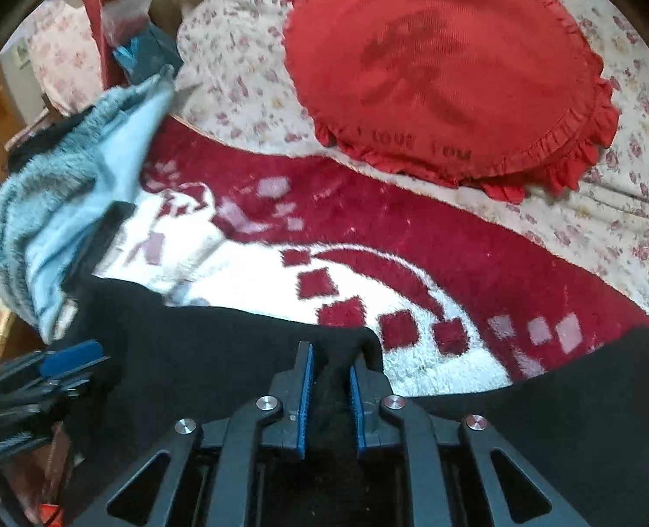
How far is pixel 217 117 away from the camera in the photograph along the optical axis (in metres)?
0.45

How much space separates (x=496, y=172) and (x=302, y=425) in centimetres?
29.4

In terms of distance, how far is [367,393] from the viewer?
0.270 feet

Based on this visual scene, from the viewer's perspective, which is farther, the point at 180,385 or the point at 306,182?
the point at 306,182

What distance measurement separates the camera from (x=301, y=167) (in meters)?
0.25

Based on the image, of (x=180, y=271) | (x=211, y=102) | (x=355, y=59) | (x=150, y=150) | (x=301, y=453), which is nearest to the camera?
(x=301, y=453)

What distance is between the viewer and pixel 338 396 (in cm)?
9.6

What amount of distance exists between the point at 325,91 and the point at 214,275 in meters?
0.25

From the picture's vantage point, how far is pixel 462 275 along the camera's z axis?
0.516 feet

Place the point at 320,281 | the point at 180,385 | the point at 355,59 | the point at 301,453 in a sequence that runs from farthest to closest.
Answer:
the point at 355,59
the point at 320,281
the point at 180,385
the point at 301,453

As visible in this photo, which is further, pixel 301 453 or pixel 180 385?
pixel 180 385

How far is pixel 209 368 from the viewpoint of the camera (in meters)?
0.12

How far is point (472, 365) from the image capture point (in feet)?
0.40

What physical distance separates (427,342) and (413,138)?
0.22 m

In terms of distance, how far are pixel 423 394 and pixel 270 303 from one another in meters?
0.10

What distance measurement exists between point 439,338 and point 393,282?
44mm

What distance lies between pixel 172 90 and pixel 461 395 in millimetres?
641

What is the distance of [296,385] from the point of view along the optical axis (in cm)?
8.6

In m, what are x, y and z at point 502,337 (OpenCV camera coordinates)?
(0.104, 0.041, 0.126)

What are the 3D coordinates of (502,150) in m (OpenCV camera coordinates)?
(0.180, -0.120, 0.210)

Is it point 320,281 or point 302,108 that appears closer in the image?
point 320,281

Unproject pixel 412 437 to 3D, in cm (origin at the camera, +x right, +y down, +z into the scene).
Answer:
(2.5, 4.8, 6.0)

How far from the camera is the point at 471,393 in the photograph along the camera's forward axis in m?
0.11
